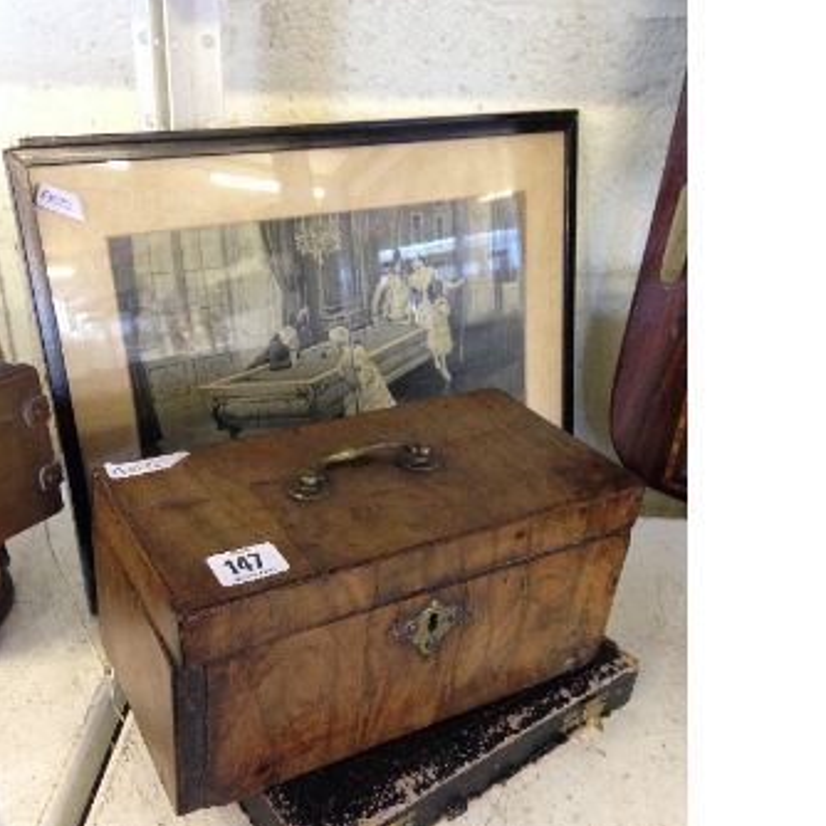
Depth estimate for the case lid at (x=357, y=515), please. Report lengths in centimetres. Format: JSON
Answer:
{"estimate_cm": 83.3}
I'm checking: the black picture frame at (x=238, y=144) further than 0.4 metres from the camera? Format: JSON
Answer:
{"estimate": true}
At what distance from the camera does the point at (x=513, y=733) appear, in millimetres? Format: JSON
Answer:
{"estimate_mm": 891}
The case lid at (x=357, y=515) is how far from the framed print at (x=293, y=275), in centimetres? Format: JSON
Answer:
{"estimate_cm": 26.9}
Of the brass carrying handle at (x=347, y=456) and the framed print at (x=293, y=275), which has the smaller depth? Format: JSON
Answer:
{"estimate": "brass carrying handle"}
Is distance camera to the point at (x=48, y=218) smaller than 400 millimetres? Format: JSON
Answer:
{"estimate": false}
